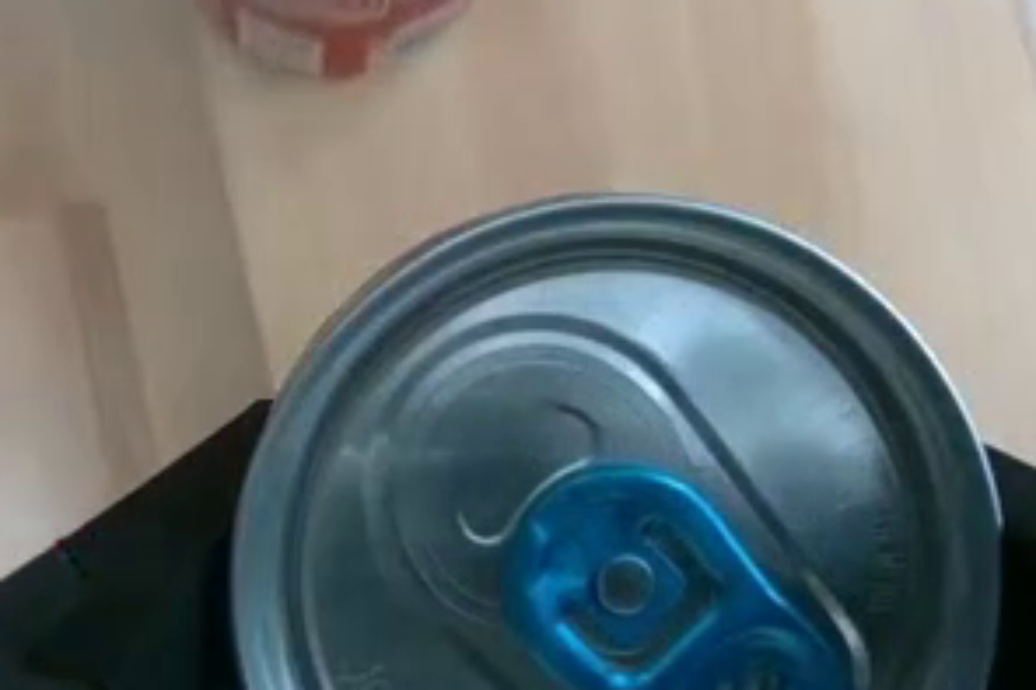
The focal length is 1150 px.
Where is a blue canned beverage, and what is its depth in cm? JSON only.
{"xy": [621, 520], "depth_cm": 7.5}
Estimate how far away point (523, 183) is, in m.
0.25
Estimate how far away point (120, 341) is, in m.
0.27
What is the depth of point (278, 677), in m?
0.07
